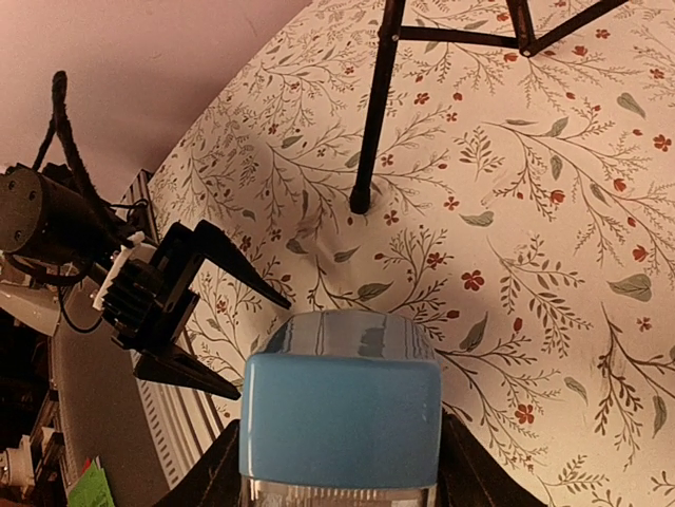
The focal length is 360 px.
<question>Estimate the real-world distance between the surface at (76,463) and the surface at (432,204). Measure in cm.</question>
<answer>77.0 centimetres</answer>
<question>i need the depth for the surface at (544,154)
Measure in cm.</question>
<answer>25.3 centimetres</answer>
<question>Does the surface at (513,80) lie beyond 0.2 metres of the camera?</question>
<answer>yes</answer>
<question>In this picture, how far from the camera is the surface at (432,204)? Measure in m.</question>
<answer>0.294 metres</answer>
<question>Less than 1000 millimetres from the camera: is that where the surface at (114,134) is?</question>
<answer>yes</answer>
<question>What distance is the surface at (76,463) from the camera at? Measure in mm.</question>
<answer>487 millimetres</answer>
